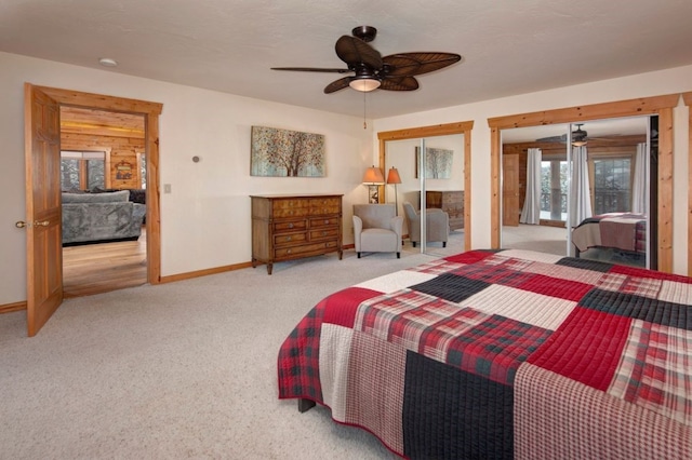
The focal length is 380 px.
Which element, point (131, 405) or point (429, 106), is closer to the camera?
point (131, 405)

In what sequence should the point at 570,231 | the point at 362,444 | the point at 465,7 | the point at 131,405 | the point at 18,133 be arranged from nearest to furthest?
the point at 362,444, the point at 131,405, the point at 465,7, the point at 18,133, the point at 570,231

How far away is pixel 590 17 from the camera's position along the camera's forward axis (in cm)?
282

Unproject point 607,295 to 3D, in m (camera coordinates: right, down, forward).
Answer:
(1.22, 0.30, 1.77)

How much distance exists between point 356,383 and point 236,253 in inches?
160

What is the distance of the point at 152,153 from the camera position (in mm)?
4445

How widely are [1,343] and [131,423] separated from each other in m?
1.78

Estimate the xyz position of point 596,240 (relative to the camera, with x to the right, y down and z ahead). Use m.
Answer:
(3.16, 0.13, 4.80)

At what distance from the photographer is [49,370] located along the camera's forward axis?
2473 millimetres

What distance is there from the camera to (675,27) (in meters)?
2.99

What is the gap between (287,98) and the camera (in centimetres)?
534

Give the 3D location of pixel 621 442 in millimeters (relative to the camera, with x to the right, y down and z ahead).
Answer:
(671, 518, 928)

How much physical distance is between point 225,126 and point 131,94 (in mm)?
1154

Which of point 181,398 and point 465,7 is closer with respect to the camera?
point 181,398

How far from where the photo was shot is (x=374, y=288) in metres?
1.89

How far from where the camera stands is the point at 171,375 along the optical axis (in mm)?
2422

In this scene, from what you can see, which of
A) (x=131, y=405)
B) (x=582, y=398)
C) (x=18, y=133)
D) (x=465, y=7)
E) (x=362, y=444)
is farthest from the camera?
(x=18, y=133)

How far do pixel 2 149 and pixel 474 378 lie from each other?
444 cm

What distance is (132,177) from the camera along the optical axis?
38.4 ft

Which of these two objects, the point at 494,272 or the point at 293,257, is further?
the point at 293,257

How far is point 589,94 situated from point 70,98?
5.80 metres

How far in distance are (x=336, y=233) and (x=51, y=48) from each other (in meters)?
3.91

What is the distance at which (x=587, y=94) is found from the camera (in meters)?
4.61
